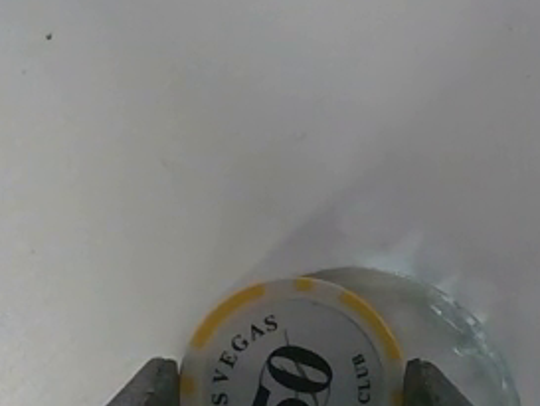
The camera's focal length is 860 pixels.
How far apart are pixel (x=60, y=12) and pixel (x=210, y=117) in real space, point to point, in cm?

3.3 centimetres

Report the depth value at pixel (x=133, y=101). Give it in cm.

16.0 centimetres

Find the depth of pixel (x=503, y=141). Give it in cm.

16.4 centimetres

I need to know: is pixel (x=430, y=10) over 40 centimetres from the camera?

no

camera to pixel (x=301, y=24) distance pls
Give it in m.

0.164 metres

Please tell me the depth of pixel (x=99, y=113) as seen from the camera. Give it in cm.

16.0 centimetres

